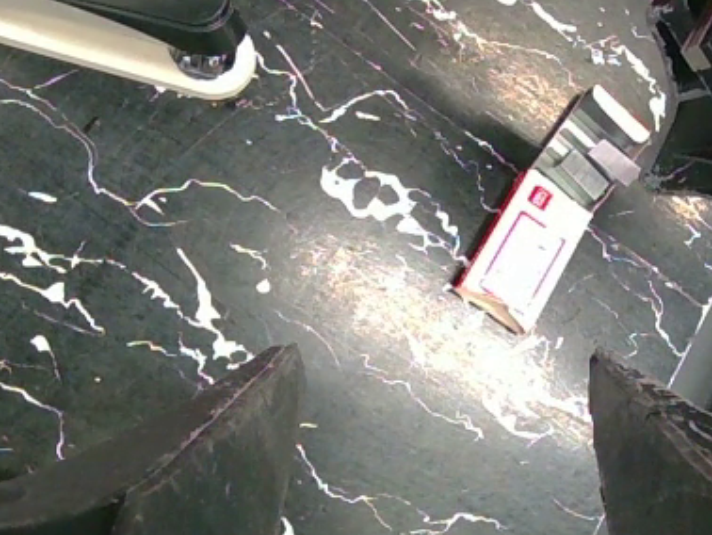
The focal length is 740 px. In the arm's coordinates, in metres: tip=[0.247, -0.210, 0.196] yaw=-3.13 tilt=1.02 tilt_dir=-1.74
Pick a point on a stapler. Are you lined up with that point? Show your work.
Stapler: at (129, 12)
Going straight down, the gripper lands at: (329, 367)
Error right in the picture ≈ -0.084 m
Error up in the picture ≈ 0.124 m
Picture right, in the arm's axes = (cos(yaw), sin(yaw)) = (cos(-3.13), sin(-3.13)) = (-1.000, -0.012)
Picture up, in the arm's axes = (-sin(yaw), cos(yaw)) = (0.012, -1.000)
Move = error right · picture right + error up · picture up = -0.084 · (-1.000, -0.012) + 0.124 · (0.012, -1.000) = (0.085, -0.123) m
New position = tip + move = (0.247, -0.210) + (0.085, -0.123) = (0.332, -0.333) m
Distance to move = √(0.085² + (-0.123)²) = 0.150 m
Lined up (within 0.02 m)? 0.150 ≥ 0.02, so no
